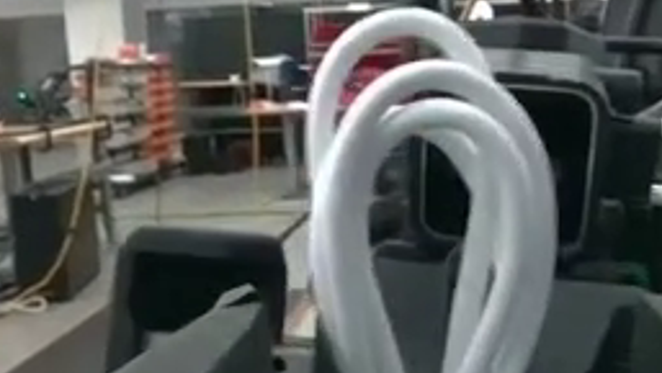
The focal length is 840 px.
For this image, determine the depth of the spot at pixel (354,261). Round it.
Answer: about 0.11 metres
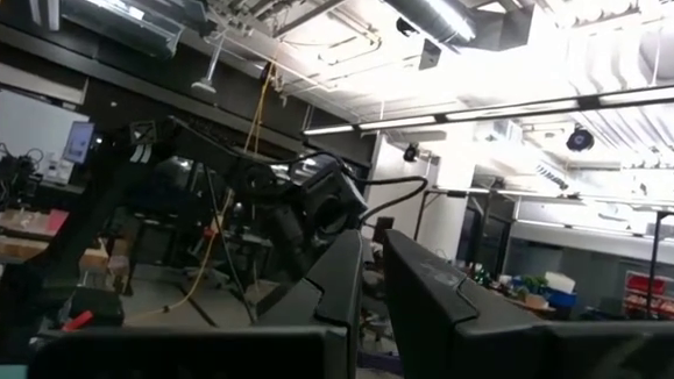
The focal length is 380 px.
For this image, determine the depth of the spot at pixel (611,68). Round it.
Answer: about 2.58 metres
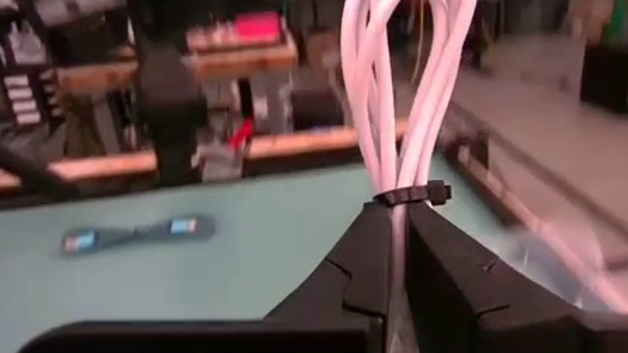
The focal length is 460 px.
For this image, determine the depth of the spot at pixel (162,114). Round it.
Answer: about 0.57 metres
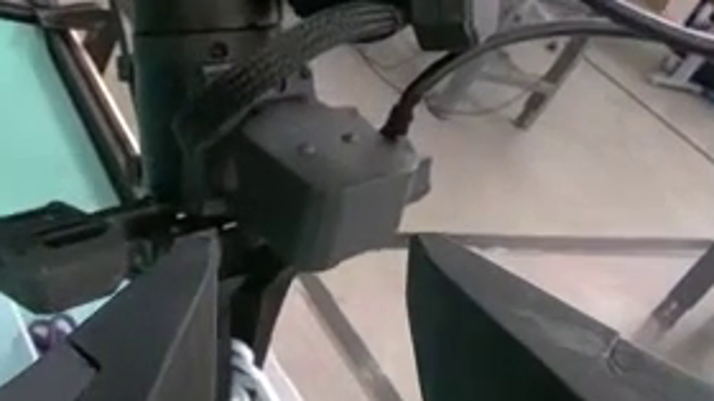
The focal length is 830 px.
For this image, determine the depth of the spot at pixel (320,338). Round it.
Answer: about 1.93 metres
